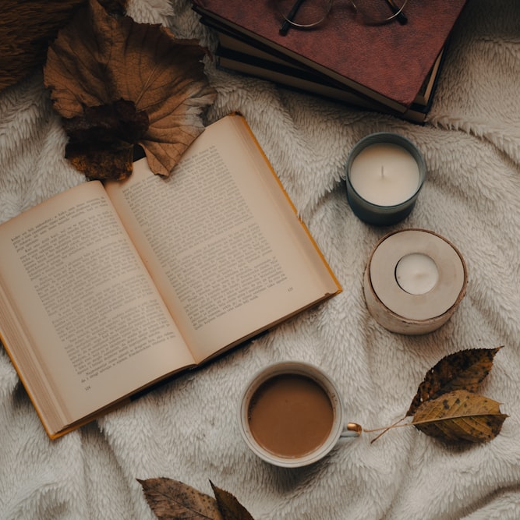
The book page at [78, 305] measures 5.1 inches across.
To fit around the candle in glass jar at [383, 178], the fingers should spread 2.5 inches.
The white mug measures 3.3 inches across.
